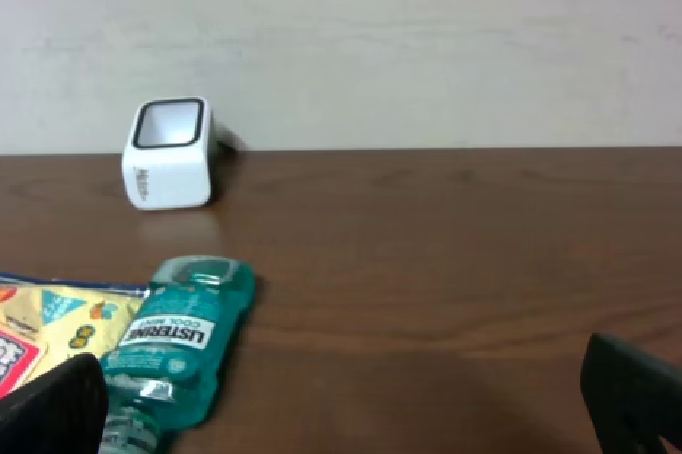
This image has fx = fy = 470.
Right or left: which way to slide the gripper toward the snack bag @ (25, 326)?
Pretty sure it's left.

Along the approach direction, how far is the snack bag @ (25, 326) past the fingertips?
0.172 m ahead.

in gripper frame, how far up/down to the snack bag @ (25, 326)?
Go 0.120 m down.

